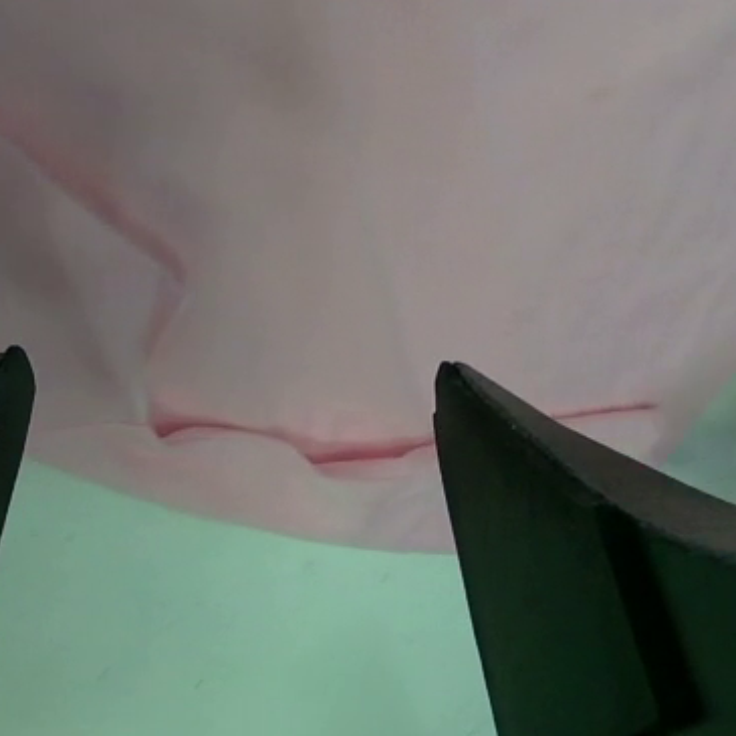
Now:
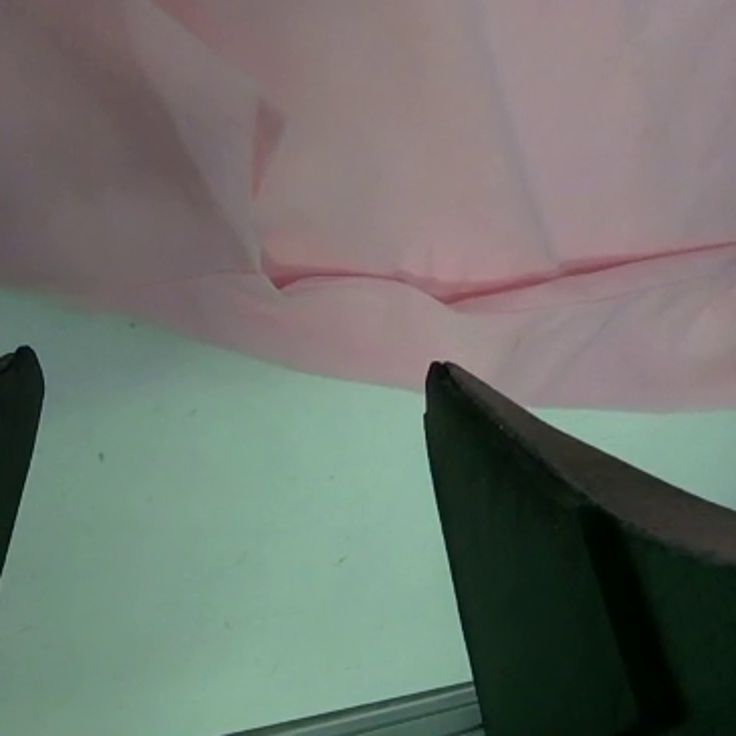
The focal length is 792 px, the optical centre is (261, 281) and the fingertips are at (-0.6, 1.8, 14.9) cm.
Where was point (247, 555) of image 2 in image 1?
[108, 673]
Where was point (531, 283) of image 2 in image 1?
[396, 451]
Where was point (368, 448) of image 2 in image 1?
[233, 583]
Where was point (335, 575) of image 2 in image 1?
[194, 696]
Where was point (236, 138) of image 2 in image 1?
[135, 309]
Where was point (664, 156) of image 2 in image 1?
[531, 337]
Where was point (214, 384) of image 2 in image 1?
[92, 518]
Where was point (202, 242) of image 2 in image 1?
[95, 396]
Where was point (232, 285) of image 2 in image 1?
[118, 434]
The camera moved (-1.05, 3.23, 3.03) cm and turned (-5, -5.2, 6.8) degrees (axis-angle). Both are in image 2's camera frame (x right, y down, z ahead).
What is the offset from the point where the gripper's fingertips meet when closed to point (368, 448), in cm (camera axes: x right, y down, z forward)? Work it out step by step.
In image 1: (233, 583)
Lens distortion: small
Without the rotation = (233, 583) rotated by (5, 5.2, -6.8) degrees = (336, 504)
Parallax in y = 504 - 448 = 56 px
Pixels from centre = 504 - 281 = 223 px
Depth = (focal length * move down - pixels from centre * move ahead) / parallax = (792 * 3.23 - 223 * 3.03) / 56 = (2558.16 - 675.69) / 56 = 1882.47 / 56 = 33.6 cm
Right of the camera = (x - centre x) * depth / focal length = (368 - 261) * 33.6 / 792 = 4.5 cm
Down from the camera = (y - centre y) * depth / focal length = (448 - 281) * 33.6 / 792 = 7.1 cm
Offset = (right, down, depth) - fingertips = (4.5, 7.1, 33.6) - (-0.6, 1.8, 14.9) = (5.1, 5.3, 18.7) cm
Would the fingertips close on that exact spot? no
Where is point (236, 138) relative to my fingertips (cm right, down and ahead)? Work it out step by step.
In image 1: (135, 309)
Lens distortion: small
Without the rotation = (135, 309) rotated by (5, 5.2, -6.8) degrees = (208, 250)
Parallax in y = 250 - 138 = 112 px
Pixels from centre = 250 - 281 = -31 px
Depth = (focal length * move down - pixels from centre * move ahead) / parallax = (792 * 3.23 - (-31) * 3.03) / 112 = (2558.16 - (-93.93)) / 112 = 2652.09 / 112 = 23.7 cm
Right of the camera = (x - centre x) * depth / focal length = (236 - 261) * 23.7 / 792 = -0.7 cm
Down from the camera = (y - centre y) * depth / focal length = (138 - 281) * 23.7 / 792 = -4.3 cm
Offset = (right, down, depth) - fingertips = (-0.7, -4.3, 23.7) - (-0.6, 1.8, 14.9) = (-0.1, -6.1, 8.8) cm
Would the fingertips close on that exact spot? no
